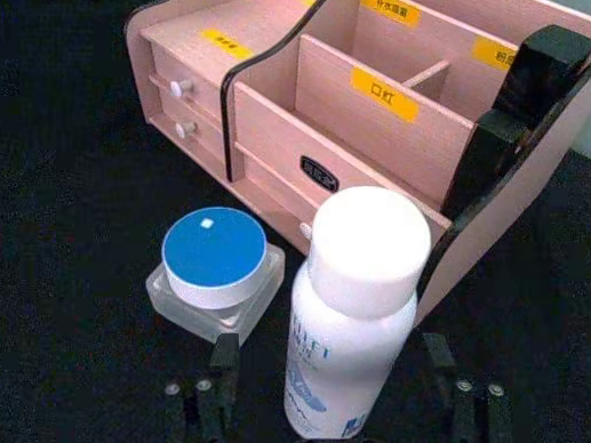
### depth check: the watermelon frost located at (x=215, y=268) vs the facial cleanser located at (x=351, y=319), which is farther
Farther: the watermelon frost

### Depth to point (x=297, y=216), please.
Point (x=297, y=216) sits about 309 mm away.

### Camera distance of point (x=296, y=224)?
I'd estimate 310 mm.

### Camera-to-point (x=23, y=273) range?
Depth: 281 mm.

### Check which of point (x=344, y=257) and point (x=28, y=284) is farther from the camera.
Point (x=28, y=284) is further away.

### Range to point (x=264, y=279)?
It's about 249 mm away.

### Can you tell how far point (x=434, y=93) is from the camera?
Point (x=434, y=93) sits about 297 mm away.

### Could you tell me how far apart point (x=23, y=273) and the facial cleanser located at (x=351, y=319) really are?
It's about 232 mm.

